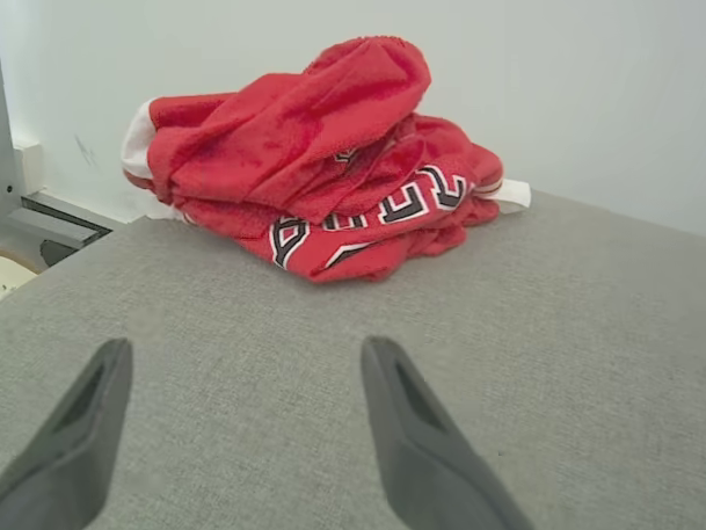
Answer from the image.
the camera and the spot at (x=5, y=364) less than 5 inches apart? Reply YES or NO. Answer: NO
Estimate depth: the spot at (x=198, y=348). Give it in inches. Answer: 11
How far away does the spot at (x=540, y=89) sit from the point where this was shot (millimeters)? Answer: 699
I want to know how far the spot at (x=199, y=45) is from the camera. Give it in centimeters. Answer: 80
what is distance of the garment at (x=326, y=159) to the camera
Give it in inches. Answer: 13
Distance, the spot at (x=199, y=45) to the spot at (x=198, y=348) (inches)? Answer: 25
